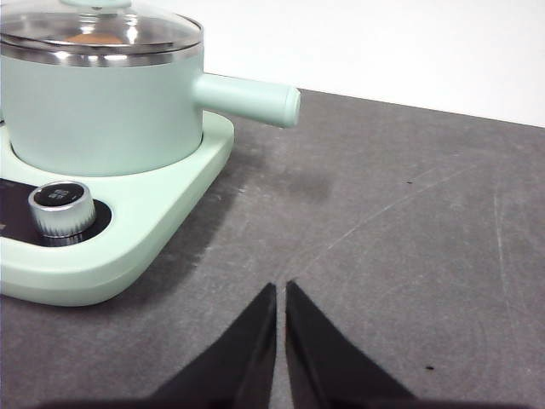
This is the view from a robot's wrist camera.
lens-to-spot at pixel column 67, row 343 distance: 22.9 cm
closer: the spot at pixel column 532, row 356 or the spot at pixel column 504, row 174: the spot at pixel column 532, row 356
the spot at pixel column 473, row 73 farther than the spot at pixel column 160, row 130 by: 34.8 cm
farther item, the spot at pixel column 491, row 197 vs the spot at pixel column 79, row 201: the spot at pixel column 491, row 197
